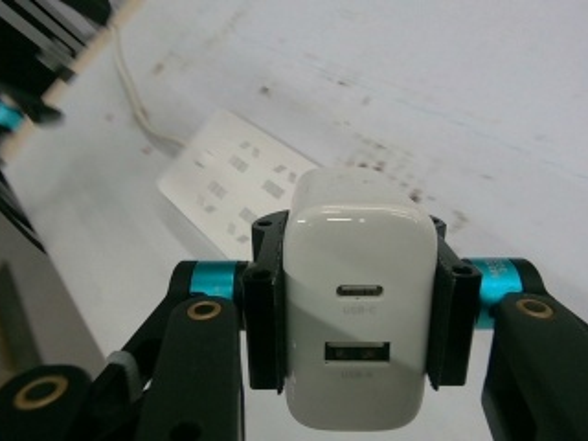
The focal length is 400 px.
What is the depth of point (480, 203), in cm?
24.1
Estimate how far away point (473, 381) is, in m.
0.205
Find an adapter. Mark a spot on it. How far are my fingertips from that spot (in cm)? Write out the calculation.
Where the fingertips would meet: at (334, 243), depth ≈ 11.2 cm
Adapter: at (361, 239), depth ≈ 7.9 cm
Ahead = object depth − fingertip depth = 7.9 − 11.2 = -3.3 cm
Right of the fingertips ≈ 0.3 cm
Down from the fingertips ≈ -0.3 cm
Straight-line distance = √(ahead² + right² + down²) = √((-3.3)² + 0.3² + (-0.3)²) = 3.3 cm
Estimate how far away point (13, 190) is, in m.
0.481
